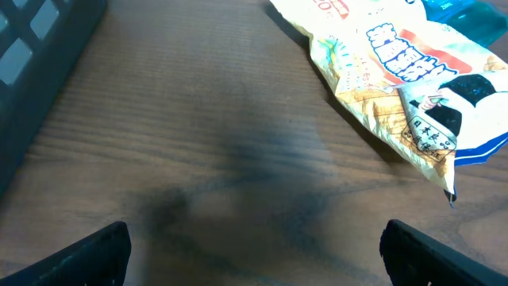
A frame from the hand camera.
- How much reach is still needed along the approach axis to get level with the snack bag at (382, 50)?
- 0.139 m
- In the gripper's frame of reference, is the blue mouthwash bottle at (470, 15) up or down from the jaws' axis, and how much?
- 0.074 m up
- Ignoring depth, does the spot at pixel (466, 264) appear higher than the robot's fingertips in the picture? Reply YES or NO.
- NO
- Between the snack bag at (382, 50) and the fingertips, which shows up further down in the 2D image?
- the fingertips
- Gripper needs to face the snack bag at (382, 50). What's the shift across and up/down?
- 0.098 m right and 0.050 m up
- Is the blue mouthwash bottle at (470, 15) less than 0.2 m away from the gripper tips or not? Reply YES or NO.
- NO
